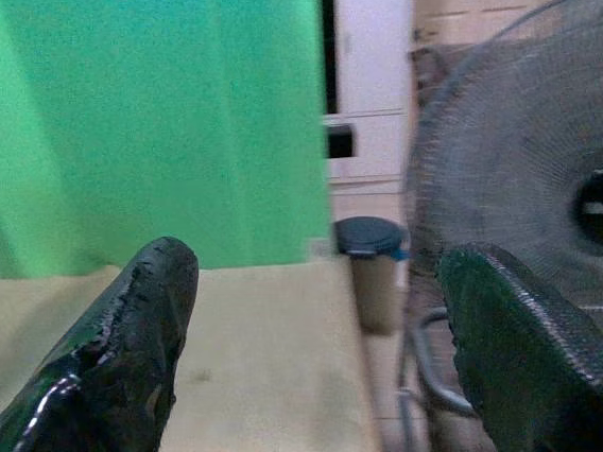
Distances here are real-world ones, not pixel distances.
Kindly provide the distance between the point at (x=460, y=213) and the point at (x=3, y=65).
48.8 cm

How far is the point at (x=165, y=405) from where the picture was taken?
7.5 cm

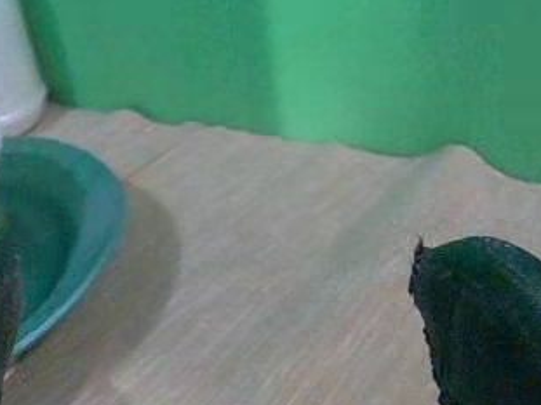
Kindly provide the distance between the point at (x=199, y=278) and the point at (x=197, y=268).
0.8 cm

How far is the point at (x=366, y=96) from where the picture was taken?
35.5 cm

